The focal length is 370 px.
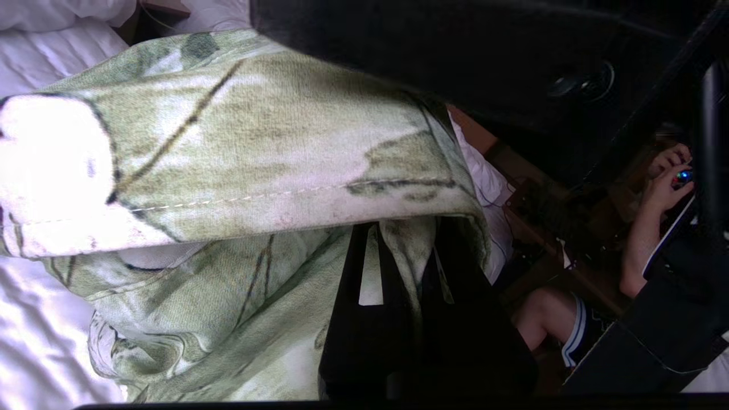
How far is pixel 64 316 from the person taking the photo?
1.328ft

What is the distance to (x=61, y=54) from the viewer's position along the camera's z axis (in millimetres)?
720

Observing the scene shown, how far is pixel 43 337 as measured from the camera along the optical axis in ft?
1.252

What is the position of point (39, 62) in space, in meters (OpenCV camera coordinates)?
(-0.598, -0.273, 0.673)

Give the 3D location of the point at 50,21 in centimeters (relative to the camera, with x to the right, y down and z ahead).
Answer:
(-65.6, -39.5, 76.7)

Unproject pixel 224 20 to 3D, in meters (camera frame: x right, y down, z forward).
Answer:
(-0.517, -0.704, 1.357)

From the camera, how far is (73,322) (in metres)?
0.405

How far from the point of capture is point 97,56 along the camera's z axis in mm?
785

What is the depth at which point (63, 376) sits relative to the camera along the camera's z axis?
366 mm

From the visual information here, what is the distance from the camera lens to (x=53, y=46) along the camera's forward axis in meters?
0.728

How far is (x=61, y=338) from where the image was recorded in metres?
0.389

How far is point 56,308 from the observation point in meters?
0.407
